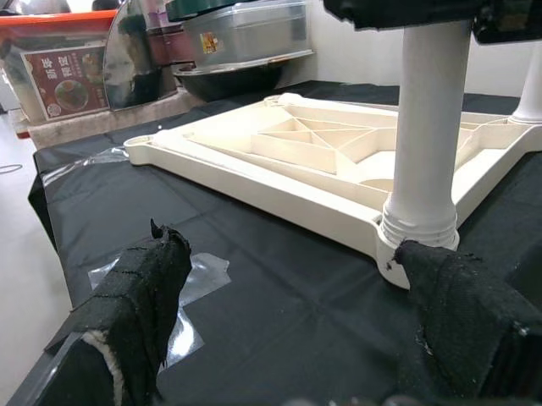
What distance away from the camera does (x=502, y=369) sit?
6.3 centimetres

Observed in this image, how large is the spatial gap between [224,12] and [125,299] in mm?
921

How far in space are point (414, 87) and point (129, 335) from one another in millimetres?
165

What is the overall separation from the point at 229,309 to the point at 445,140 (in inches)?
7.28

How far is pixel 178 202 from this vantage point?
430mm

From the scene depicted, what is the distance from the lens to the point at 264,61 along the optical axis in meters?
0.893

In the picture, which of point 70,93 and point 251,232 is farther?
point 70,93

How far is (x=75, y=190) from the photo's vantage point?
0.503m

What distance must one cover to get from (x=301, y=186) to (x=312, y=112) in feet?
1.086

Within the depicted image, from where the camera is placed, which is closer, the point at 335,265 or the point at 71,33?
the point at 335,265

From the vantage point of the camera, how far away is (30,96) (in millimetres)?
974

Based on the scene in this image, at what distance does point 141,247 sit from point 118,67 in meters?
1.130

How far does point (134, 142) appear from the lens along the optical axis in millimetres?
574

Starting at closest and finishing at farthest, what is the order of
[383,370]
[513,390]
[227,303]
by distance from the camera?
[513,390], [383,370], [227,303]

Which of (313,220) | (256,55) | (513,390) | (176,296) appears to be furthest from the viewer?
(256,55)

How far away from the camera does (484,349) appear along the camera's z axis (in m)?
0.066

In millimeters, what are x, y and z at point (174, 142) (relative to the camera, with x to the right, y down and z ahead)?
(-155, -93, 533)

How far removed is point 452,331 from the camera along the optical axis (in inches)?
3.02

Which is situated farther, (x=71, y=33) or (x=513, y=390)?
(x=71, y=33)

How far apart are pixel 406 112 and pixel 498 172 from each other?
9.40 inches

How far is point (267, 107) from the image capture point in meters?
0.677

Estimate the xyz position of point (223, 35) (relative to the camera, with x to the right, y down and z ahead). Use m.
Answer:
(-0.130, -0.430, 0.886)

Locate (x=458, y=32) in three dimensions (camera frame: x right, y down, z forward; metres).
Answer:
(0.088, -0.082, 0.165)
